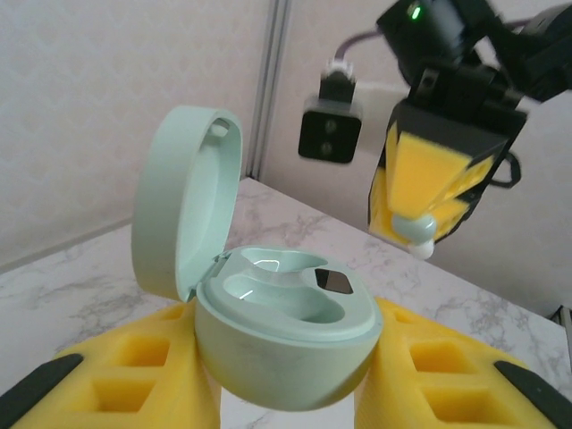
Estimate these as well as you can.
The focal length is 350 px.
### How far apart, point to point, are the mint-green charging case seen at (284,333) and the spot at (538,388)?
4.1 centimeters.

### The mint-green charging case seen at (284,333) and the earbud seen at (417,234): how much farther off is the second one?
11.2 centimeters.

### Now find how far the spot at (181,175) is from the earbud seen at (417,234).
13.7 centimeters.

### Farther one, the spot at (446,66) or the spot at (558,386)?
The spot at (558,386).

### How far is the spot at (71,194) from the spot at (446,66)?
55.4 centimeters.

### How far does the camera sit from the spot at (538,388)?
5.4 centimeters.

